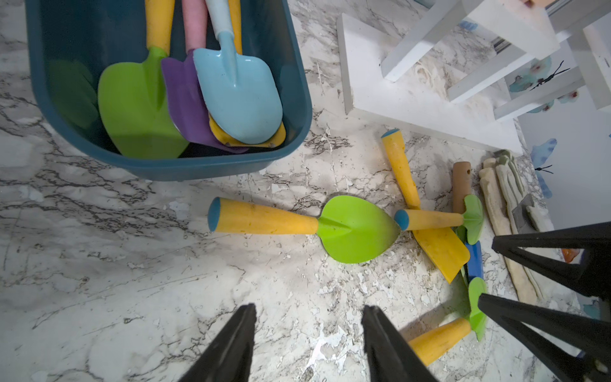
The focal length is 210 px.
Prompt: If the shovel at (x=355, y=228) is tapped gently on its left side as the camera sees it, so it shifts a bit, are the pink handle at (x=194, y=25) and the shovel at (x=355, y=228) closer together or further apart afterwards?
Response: further apart

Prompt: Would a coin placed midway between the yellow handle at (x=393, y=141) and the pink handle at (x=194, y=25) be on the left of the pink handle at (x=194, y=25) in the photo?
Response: no

